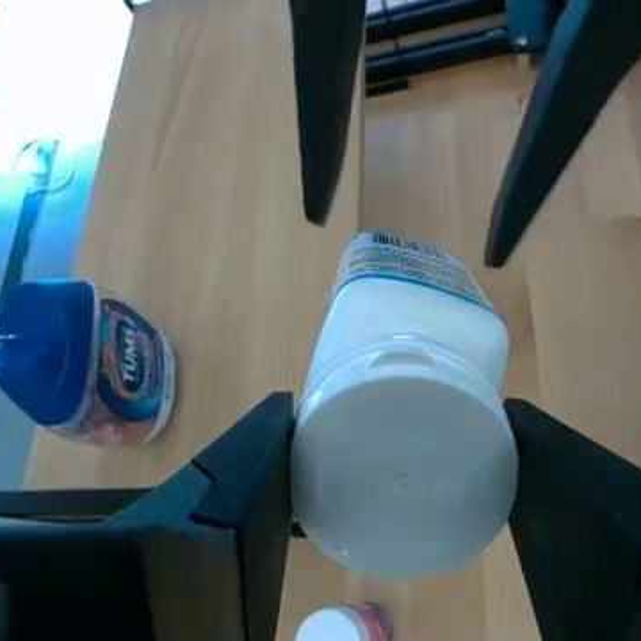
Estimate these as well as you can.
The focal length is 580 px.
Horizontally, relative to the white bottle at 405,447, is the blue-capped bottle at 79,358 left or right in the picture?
Left.
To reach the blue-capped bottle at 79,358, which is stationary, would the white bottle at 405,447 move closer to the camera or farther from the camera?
Farther.
